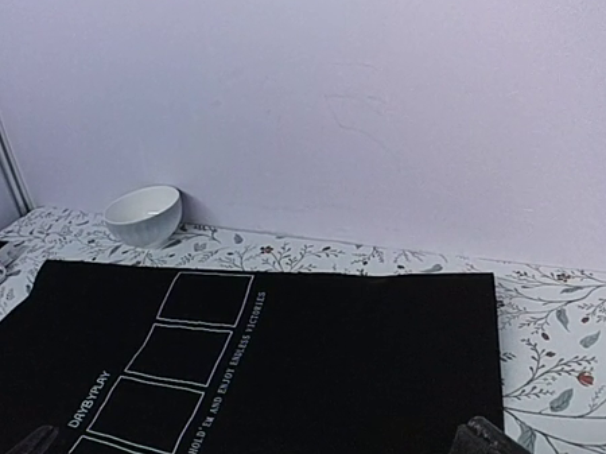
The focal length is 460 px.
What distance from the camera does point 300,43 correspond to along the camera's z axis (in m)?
0.47

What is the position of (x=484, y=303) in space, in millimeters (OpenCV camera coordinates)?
(169, 71, 402)

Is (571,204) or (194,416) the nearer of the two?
(194,416)

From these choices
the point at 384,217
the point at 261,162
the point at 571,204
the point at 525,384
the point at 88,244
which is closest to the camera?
the point at 525,384

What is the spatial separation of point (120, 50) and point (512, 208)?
0.55 meters

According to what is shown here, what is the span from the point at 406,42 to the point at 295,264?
0.946 feet

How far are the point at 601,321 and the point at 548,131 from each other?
193mm

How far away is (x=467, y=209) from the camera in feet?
1.60

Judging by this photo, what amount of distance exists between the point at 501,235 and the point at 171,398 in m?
0.38

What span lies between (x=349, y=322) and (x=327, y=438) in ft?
0.41

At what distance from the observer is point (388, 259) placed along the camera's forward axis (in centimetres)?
53.9

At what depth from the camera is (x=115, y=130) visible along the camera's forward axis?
2.182 ft

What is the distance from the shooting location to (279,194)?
593mm

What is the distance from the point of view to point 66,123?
71.1 cm

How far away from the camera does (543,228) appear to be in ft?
1.49

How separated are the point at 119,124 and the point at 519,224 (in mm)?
575

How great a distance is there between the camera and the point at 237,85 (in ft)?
1.76

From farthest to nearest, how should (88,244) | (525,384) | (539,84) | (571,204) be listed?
(88,244) > (571,204) > (539,84) > (525,384)

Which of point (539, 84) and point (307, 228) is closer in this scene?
point (539, 84)

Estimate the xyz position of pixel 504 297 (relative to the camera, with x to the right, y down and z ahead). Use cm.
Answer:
(21.0, 7.2, 44.4)

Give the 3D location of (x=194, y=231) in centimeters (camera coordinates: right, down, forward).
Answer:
(-16.3, 0.6, 67.7)

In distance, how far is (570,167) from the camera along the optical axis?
16.20 inches

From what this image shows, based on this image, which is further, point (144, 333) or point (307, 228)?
point (307, 228)
